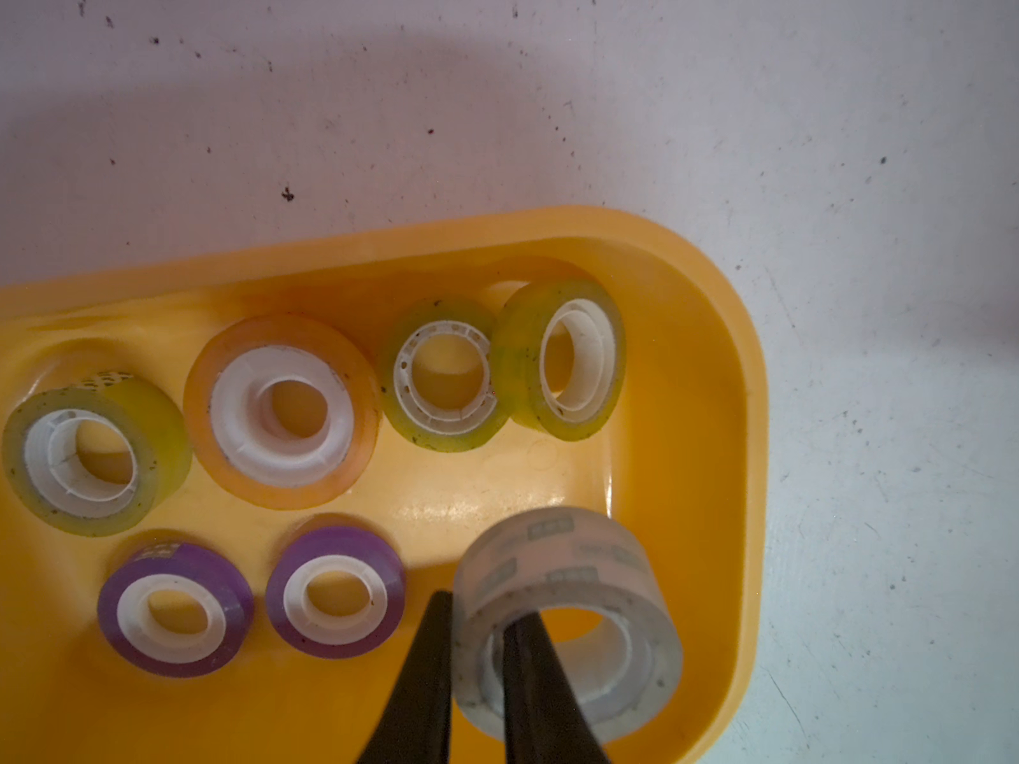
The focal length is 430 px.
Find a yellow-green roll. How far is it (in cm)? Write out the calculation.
Pixel: (86, 505)
Edge pixels: (74, 385), (121, 530)
Size in pixels = √((121 − 74)² + (530 − 385)²) = 152 px
Physical size ≈ 4.7 cm
Depth = focal length × physical size ÷ size in pixels = 430 × 4.7 ÷ 152 = 13.3 cm
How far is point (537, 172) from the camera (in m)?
0.143
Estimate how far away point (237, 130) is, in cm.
13.3
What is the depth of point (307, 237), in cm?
14.3
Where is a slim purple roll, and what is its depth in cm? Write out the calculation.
Pixel: (183, 566)
Edge pixels: (110, 578), (243, 641)
Size in pixels = √((243 − 110)² + (641 − 578)²) = 147 px
Physical size ≈ 5.3 cm
Depth = focal length × physical size ÷ size in pixels = 430 × 5.3 ÷ 147 = 15.5 cm
